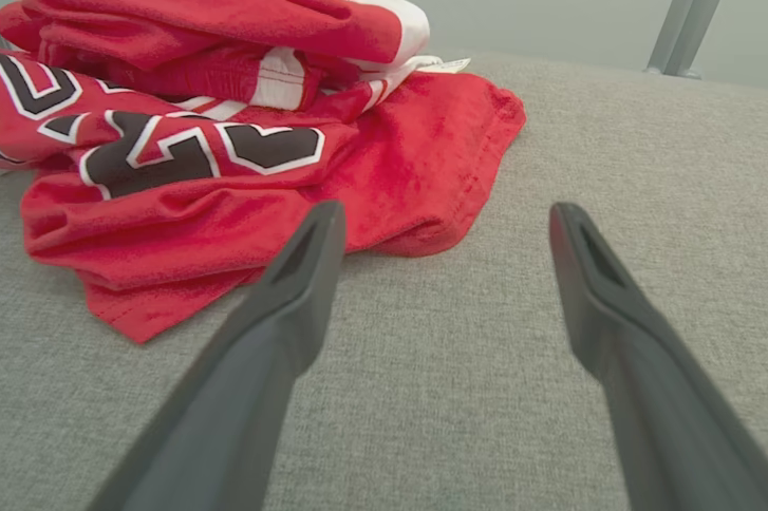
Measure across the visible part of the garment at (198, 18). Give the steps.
Real size ≈ 17.6 cm
Opposite edges: (21, 0), (426, 41)
Size in the image = √((426 − 21)² + (41 − 0)²) = 407 px
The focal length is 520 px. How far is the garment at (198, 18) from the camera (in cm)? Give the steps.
Depth = focal length × real size ÷ size in the image = 520 × 17.6 ÷ 407 = 22.5 cm
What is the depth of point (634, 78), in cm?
39.2
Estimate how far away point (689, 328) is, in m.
0.201
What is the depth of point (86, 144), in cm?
17.9
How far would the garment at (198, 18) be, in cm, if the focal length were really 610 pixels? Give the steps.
Depth = focal length × real size ÷ size in the image = 610 × 17.6 ÷ 407 = 26.4 cm
